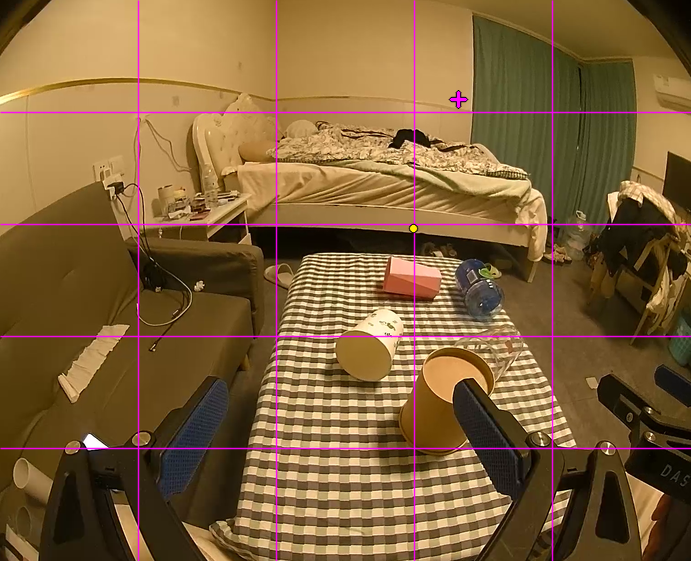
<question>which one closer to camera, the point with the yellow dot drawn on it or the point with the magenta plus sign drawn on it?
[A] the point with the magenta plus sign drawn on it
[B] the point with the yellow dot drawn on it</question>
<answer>B</answer>
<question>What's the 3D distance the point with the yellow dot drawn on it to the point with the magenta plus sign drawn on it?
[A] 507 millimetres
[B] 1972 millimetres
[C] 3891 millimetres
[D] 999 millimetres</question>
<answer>B</answer>
